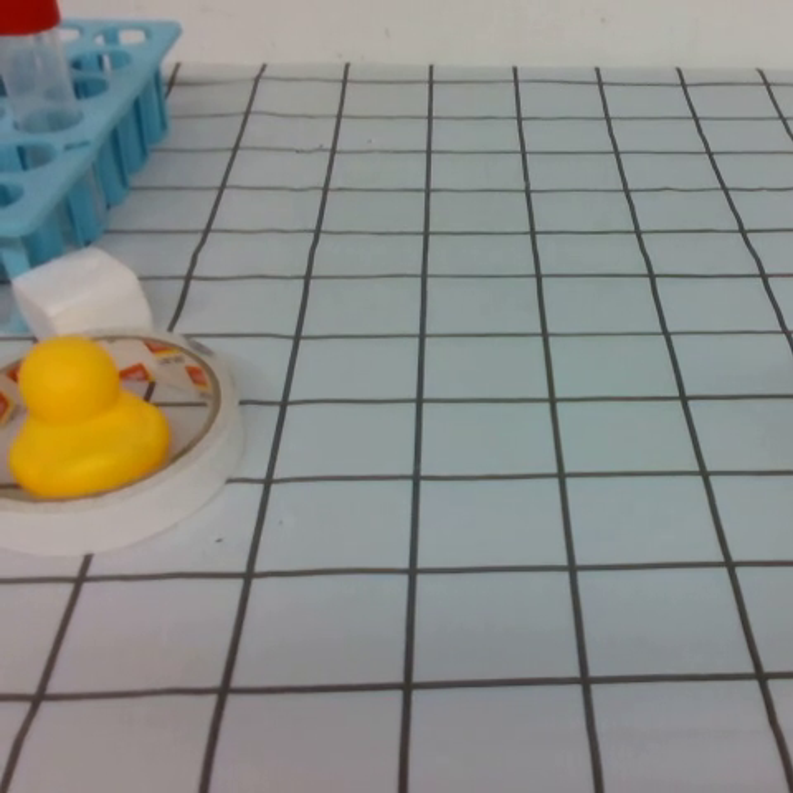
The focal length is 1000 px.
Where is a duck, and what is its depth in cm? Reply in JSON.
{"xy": [75, 422], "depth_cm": 28.4}
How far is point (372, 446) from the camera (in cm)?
32.2
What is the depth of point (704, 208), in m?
0.449
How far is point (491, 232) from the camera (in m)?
0.424
